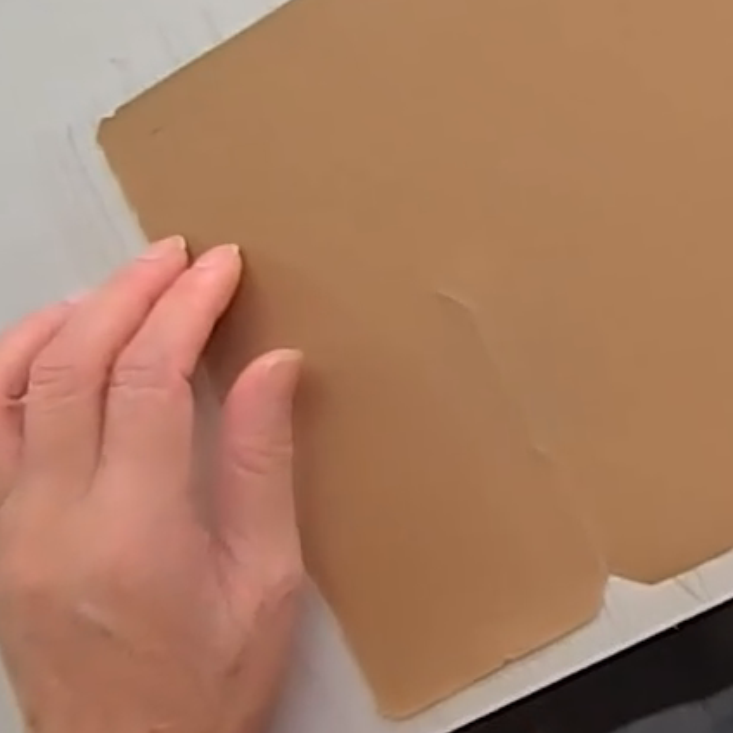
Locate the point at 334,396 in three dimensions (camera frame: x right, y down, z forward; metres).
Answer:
(-0.008, 0.007, 0.295)

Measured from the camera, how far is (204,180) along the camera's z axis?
0.298m

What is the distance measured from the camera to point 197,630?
0.868 ft

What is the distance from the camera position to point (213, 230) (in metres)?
0.299

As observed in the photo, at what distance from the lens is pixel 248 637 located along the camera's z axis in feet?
0.902

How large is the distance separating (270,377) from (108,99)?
0.103 m

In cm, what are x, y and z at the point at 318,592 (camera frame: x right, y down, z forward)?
(-1.2, 6.2, 30.1)

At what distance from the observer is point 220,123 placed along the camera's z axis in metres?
0.295

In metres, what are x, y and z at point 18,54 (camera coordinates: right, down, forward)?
(-0.108, -0.099, 0.307)

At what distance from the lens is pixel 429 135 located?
282 millimetres

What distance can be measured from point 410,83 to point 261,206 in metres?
0.058

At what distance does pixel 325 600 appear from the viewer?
30.0cm

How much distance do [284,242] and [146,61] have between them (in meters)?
0.071

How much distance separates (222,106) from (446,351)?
0.330 ft

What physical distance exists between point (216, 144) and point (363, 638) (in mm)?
150

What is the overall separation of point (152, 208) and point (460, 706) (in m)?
0.168

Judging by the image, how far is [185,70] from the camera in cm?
29.3

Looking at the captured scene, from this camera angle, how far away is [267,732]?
297mm
